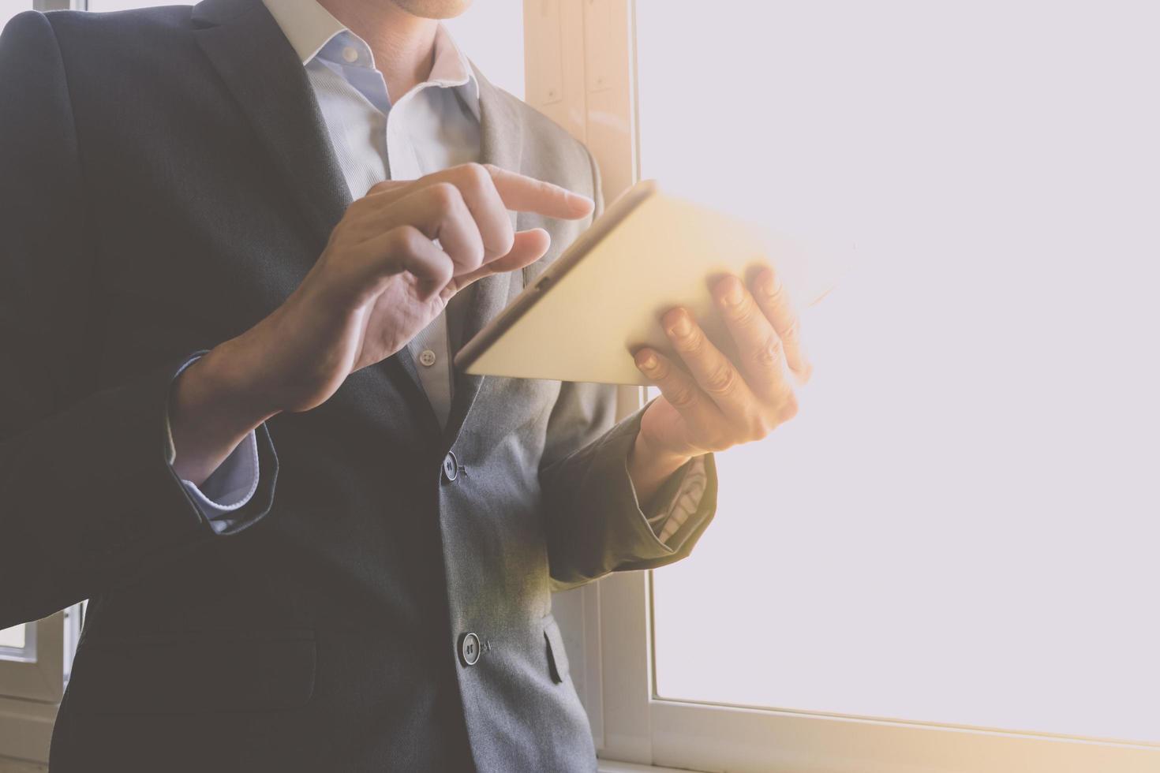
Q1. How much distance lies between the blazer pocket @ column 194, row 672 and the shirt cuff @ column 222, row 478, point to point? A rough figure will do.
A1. 112 mm.

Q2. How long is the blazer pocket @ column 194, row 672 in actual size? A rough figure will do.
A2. 135 mm.

